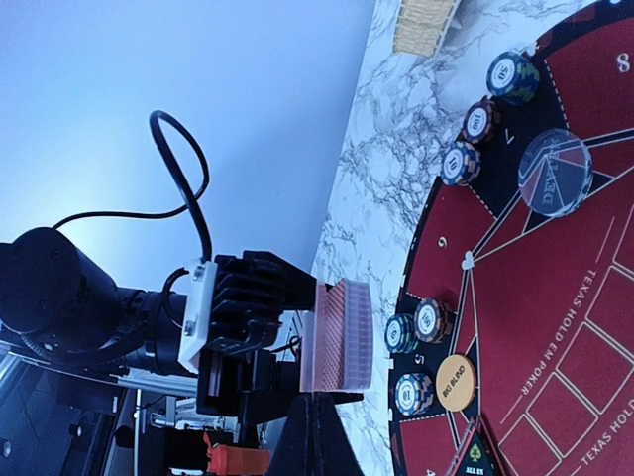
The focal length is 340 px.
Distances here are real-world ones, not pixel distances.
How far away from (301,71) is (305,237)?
352mm

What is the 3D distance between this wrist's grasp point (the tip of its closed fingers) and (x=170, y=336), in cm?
13.1

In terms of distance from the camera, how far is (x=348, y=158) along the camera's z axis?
2.024 feet

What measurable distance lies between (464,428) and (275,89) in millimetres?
632

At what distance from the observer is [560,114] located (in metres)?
0.186

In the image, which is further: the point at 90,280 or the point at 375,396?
the point at 375,396

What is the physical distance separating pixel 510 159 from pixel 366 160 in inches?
12.25

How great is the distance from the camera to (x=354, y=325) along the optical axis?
0.181 meters

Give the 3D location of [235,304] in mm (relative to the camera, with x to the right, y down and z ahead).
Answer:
(-27, 26, 124)

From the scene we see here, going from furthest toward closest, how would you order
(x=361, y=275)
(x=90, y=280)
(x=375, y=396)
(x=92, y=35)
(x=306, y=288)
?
(x=92, y=35)
(x=361, y=275)
(x=375, y=396)
(x=306, y=288)
(x=90, y=280)

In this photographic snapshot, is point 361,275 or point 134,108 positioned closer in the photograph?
point 361,275

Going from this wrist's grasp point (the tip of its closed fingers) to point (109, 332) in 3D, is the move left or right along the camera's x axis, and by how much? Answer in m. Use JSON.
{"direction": "left", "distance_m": 0.119}

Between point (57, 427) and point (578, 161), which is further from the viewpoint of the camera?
point (57, 427)

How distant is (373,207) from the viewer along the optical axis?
0.479m

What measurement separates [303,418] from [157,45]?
706 mm

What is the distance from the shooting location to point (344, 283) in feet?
0.632

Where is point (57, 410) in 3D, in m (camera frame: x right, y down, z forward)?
(-3.293, 2.289, 3.237)

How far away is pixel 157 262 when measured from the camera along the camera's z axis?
70.2cm

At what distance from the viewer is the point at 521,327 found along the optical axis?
200 millimetres

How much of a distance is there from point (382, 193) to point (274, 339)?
0.365m

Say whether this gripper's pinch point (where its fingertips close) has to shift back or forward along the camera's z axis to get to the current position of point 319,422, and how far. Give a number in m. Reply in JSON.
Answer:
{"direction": "back", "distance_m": 0.018}

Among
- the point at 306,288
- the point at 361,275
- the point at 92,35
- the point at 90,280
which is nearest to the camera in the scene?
the point at 90,280

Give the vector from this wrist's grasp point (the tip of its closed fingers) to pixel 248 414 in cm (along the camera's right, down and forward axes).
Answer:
(-3.5, 4.7, 7.6)

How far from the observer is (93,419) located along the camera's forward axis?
150.52 inches

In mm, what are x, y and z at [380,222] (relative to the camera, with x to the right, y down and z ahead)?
(96, -17, 449)

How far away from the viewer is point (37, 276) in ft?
0.428

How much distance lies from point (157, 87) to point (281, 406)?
0.631m
